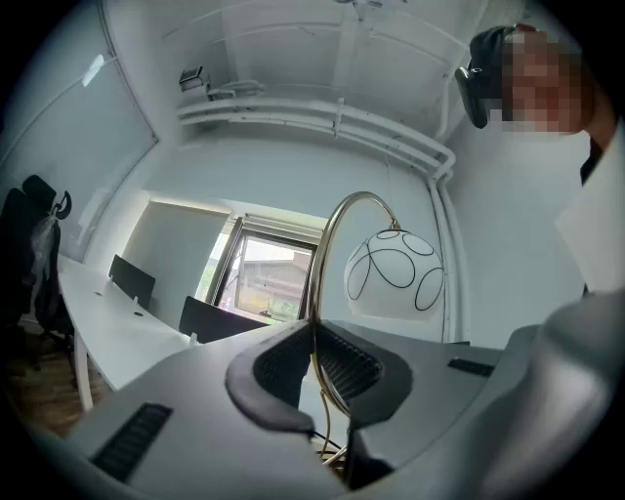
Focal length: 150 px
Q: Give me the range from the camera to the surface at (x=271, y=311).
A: Somewhere near 1.069 m.
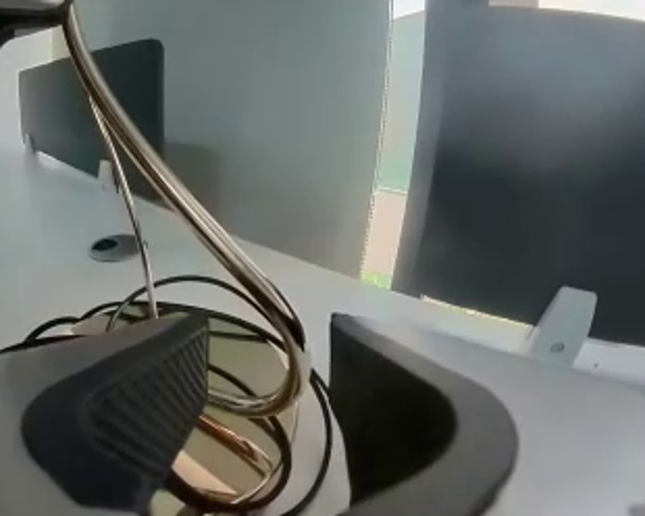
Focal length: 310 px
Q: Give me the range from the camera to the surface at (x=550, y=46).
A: Somewhere near 0.157 m.
